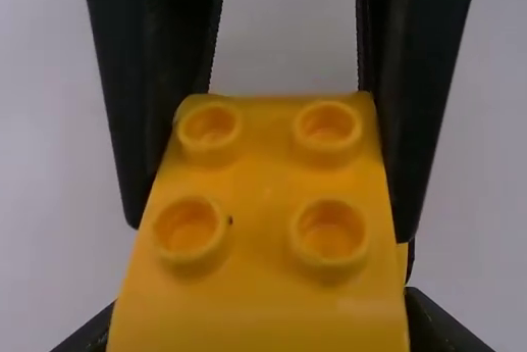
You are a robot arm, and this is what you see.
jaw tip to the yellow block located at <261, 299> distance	1.9 inches.
